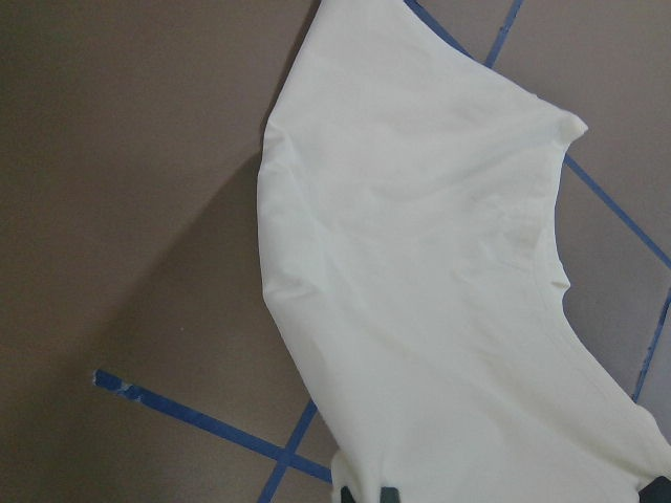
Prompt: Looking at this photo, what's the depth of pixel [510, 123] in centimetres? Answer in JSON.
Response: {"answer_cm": 47.2}

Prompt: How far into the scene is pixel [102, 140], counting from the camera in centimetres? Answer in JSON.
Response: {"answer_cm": 32.4}

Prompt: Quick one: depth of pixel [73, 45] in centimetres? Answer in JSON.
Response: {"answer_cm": 31.6}

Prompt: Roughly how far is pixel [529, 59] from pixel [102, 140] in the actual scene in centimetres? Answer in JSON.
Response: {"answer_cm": 41.9}

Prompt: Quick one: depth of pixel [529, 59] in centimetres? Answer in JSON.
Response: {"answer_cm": 50.4}

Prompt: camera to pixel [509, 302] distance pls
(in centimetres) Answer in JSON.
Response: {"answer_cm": 46.6}

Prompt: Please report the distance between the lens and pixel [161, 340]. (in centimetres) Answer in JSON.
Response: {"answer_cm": 34.3}

